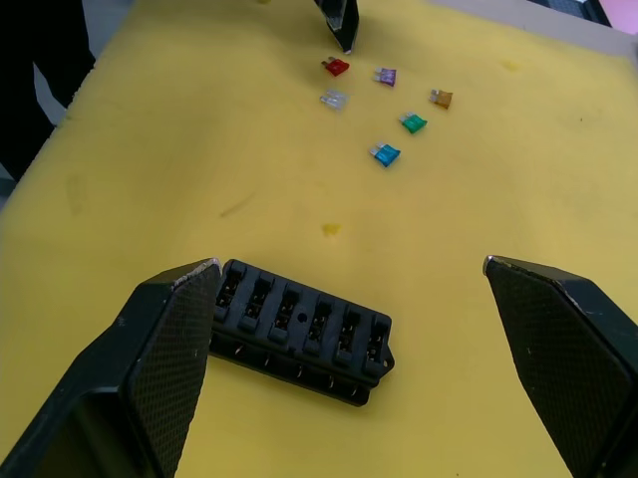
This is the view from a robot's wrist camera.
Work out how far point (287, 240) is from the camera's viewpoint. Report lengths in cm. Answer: The camera is 23.2 cm from point (287, 240).
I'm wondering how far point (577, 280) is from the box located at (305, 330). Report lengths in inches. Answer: Just about 5.1 in.
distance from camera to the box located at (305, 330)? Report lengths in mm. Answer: I'd say 184 mm.
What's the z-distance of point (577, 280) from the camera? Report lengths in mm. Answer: 74 mm from the camera.
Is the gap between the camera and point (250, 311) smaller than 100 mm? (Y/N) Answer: N
